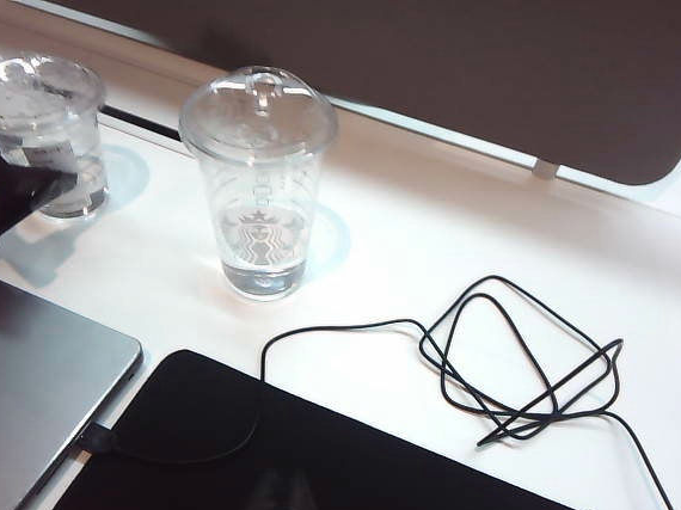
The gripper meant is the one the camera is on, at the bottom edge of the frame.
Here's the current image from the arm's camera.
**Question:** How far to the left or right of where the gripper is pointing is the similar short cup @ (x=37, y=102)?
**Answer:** 20.9 cm to the left.

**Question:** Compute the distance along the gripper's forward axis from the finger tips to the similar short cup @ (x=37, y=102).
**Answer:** 32.8 cm.

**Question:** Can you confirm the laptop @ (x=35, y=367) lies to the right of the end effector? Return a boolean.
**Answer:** False

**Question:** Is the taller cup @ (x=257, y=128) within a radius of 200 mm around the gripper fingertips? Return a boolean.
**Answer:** False

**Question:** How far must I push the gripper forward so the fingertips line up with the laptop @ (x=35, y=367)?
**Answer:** 20.2 cm.

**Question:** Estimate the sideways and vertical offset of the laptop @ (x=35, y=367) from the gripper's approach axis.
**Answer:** 18.8 cm to the left / 14.4 cm down.

